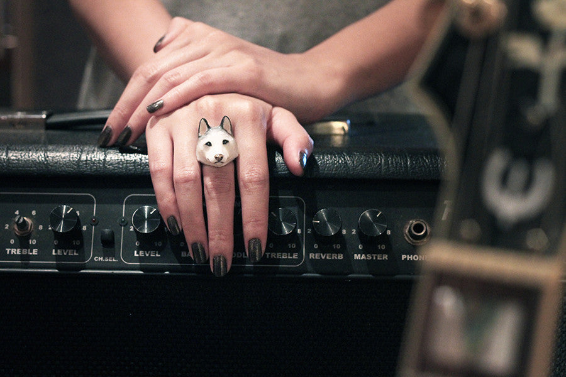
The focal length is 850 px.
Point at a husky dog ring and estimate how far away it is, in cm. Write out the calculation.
Pixel: (216, 143)
Opposite edges: (216, 166), (224, 115)
Span in pixels = √((224 - 216)² + (166 - 115)²) = 52 px
Physical span ≈ 3.0 cm
Depth = focal length × physical span / span in pixels = 850 × 3.0 / 52 = 49.0 cm
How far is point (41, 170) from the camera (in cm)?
53.0
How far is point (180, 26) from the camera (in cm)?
61.3
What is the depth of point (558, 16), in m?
0.366
